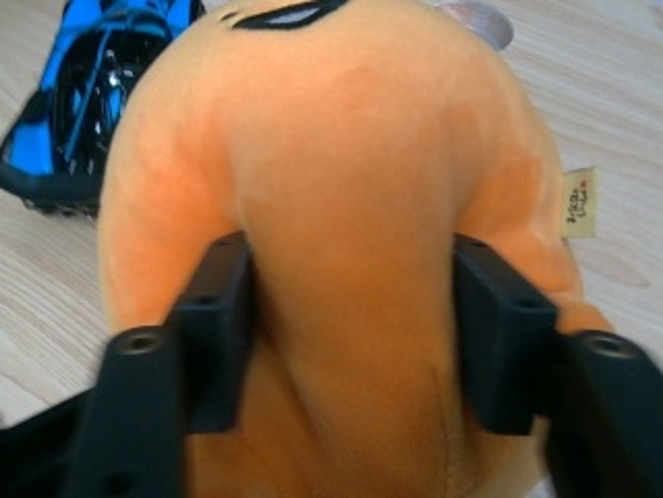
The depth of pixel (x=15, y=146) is 157 millimetres.
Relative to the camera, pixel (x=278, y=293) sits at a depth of 89 millimetres.
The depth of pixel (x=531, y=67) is 240 millimetres.
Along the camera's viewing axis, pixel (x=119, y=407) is 53 millimetres out.
